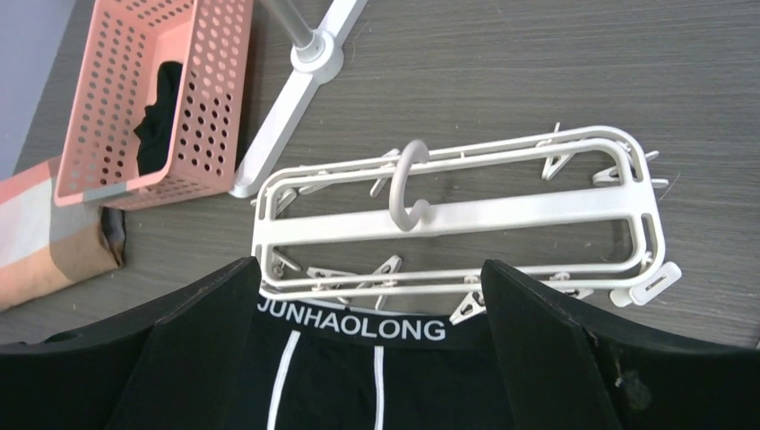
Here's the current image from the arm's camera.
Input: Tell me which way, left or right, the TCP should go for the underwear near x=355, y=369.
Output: Left
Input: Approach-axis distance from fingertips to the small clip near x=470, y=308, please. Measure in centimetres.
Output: About 7.8 centimetres
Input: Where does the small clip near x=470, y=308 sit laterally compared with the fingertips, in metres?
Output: Right 0.088 metres
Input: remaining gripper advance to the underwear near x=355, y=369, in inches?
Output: About 1.7 inches
